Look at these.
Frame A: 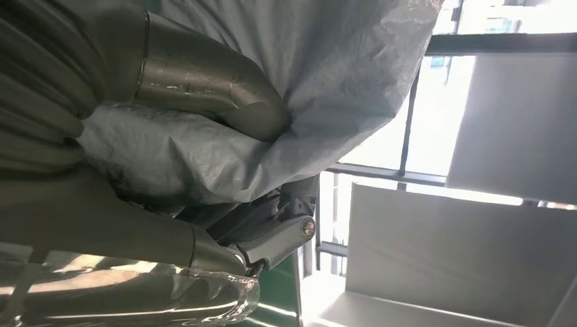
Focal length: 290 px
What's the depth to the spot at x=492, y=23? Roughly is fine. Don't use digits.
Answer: one hundred eighty-eight centimetres
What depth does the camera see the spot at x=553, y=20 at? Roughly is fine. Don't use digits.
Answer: one hundred seventy-four centimetres
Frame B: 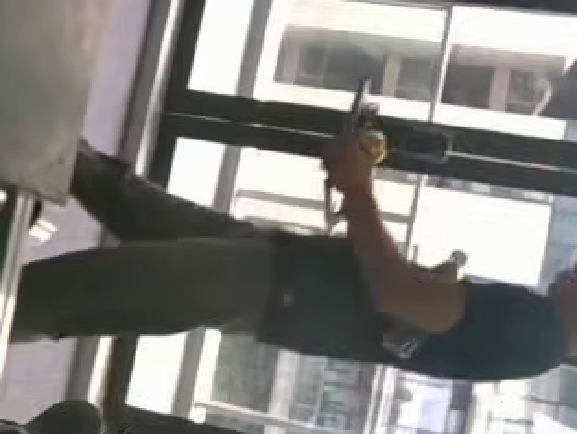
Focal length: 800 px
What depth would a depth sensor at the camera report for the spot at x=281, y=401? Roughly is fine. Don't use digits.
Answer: two hundred forty-four centimetres
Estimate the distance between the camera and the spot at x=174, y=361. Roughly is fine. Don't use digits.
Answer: two hundred fifty-three centimetres
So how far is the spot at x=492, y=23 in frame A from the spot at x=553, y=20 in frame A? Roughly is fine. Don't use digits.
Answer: thirty centimetres
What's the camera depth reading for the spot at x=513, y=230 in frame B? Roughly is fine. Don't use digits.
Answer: two hundred forty-five centimetres
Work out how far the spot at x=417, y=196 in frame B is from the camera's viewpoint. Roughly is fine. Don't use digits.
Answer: two hundred fifty-two centimetres
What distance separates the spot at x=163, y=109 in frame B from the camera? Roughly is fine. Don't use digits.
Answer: two hundred seventy centimetres
